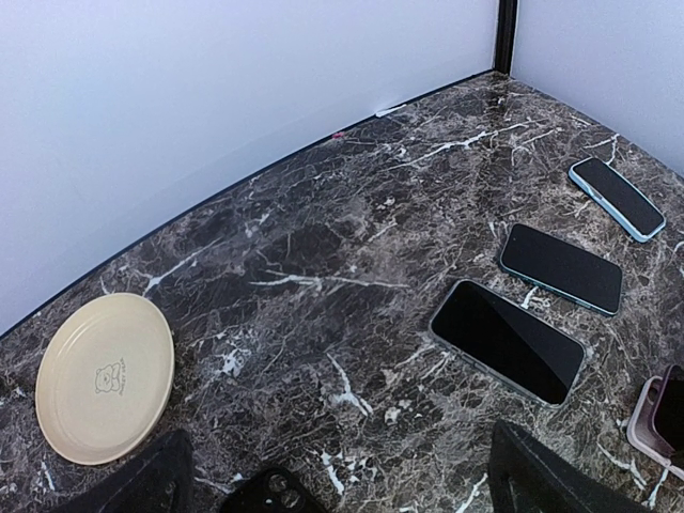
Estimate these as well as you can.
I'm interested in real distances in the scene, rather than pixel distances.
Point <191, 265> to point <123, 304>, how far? 10 centimetres
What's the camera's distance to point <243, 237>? 44 centimetres
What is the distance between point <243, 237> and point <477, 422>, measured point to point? 33 centimetres
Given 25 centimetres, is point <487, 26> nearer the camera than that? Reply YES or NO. NO
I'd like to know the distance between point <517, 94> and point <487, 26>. 18 centimetres
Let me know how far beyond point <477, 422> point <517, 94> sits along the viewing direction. 32 centimetres
